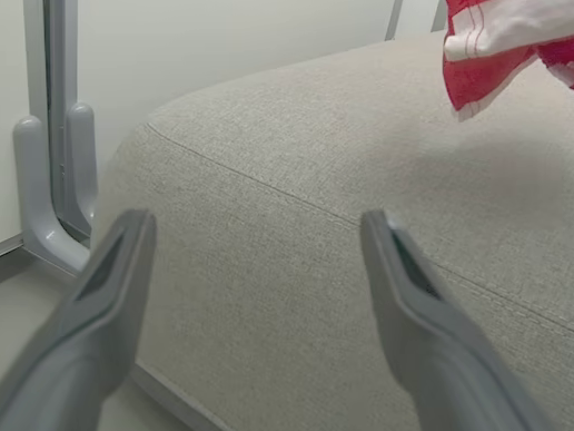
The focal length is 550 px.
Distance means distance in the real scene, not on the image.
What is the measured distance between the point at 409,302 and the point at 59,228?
2.417 ft

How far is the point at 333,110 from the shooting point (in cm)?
46.9

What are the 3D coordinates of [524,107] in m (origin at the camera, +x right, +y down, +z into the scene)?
(0.229, -0.105, 0.520)

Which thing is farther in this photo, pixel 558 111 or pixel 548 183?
pixel 558 111

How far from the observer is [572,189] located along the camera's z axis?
15.28 inches

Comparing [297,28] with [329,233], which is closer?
[329,233]

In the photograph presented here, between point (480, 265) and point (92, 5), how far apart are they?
578mm

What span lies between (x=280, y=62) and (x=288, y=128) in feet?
2.287

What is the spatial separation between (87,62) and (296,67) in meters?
0.302

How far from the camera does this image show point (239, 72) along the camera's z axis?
99.6cm

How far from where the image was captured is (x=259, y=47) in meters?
1.007

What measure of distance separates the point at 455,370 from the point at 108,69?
75.5cm

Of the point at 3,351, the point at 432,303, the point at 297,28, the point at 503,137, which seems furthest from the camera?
the point at 297,28

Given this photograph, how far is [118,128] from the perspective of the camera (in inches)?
31.49

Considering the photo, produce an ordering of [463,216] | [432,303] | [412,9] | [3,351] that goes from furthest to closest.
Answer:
[412,9]
[3,351]
[463,216]
[432,303]

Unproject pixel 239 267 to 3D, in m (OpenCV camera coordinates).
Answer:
(-0.034, 0.037, 0.398)

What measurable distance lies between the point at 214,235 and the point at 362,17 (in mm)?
1044

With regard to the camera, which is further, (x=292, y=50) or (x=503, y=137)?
(x=292, y=50)

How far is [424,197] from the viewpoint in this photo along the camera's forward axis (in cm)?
37.0

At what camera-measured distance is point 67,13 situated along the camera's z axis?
642mm

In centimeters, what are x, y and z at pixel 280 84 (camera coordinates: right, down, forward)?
(-0.6, -12.9, 52.2)

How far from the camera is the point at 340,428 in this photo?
1.267 ft

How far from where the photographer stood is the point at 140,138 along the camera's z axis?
18.39 inches
